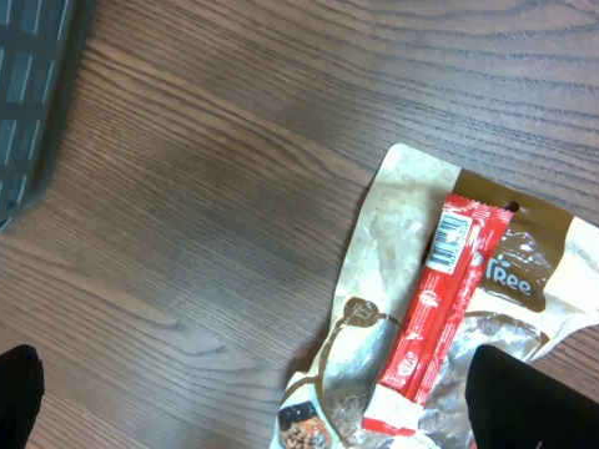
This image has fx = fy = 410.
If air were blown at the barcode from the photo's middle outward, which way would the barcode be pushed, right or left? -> right
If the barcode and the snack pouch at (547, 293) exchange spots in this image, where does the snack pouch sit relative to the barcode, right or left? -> left
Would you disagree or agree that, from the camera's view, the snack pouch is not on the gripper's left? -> agree
